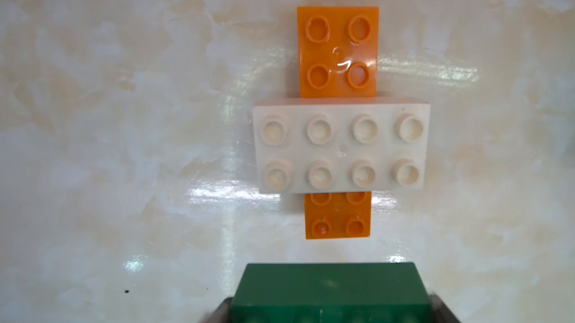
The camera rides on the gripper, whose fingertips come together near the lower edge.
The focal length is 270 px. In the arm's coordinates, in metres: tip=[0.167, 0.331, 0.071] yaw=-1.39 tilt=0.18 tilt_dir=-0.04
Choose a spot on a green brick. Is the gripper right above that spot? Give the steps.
Green brick: pixel (327, 321)
Going straight down, the gripper lands at: (328, 316)
Gap right in the image ≈ -0.001 m
Gap up in the image ≈ 0.013 m
Image right, in the arm's axes = (cos(yaw), sin(yaw)) = (cos(-1.39), sin(-1.39)) = (0.180, -0.984)
Image up, in the arm's axes = (-sin(yaw), cos(yaw)) = (0.984, 0.180)
Move = gap right * image right + gap up * image up = -0.001 * (0.180, -0.984) + 0.013 * (0.984, 0.180) = (0.013, 0.003) m
Target = tip + move = (0.167, 0.331) + (0.013, 0.003) = (0.180, 0.334) m
Length of the move = sqrt(0.013^2 + 0.003^2) = 0.013 m
Lined up (within 0.02 m)? 0.013 < 0.02, so yes
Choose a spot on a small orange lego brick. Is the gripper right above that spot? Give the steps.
Small orange lego brick: pixel (338, 214)
Going straight down, the gripper lands at: (328, 316)
Gap right in the image ≈ 0.006 m
Gap up in the image ≈ 0.017 m
Image right, in the arm's axes = (cos(yaw), sin(yaw)) = (cos(-1.39), sin(-1.39)) = (0.180, -0.984)
Image up, in the arm's axes = (-sin(yaw), cos(yaw)) = (0.984, 0.180)
Move = gap right * image right + gap up * image up = 0.006 * (0.180, -0.984) + 0.017 * (0.984, 0.180) = (0.018, -0.003) m
Target = tip + move = (0.167, 0.331) + (0.018, -0.003) = (0.185, 0.328) m
Length of the move = sqrt(0.018^2 + (-0.003)^2) = 0.018 m
Lined up (within 0.02 m)? 0.018 < 0.02, so yes
